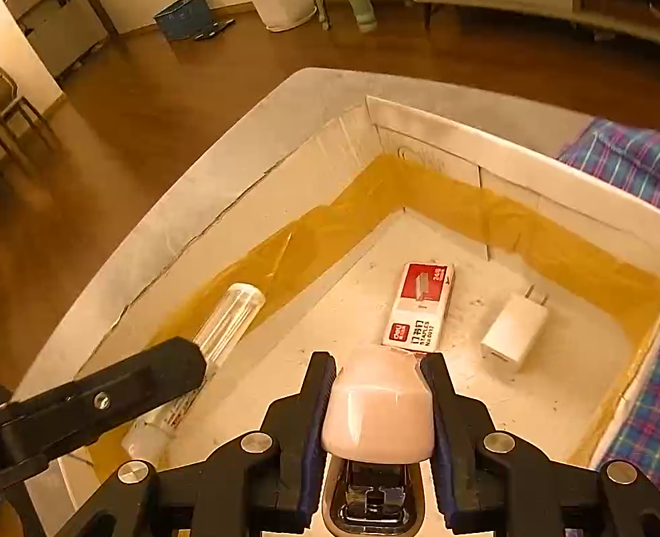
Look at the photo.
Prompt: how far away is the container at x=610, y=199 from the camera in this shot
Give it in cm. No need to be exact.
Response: I'd say 15 centimeters.

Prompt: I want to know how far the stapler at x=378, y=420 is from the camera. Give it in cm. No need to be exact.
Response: Its depth is about 8 centimeters.

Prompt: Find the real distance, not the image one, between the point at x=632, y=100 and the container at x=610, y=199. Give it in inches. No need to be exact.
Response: Best guess: 45 inches.

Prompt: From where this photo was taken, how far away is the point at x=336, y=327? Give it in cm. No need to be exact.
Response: Estimated at 31 centimeters.

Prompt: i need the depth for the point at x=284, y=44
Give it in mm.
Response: Somewhere near 1831 millimeters.

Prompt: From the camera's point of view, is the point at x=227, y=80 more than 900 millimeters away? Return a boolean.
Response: true

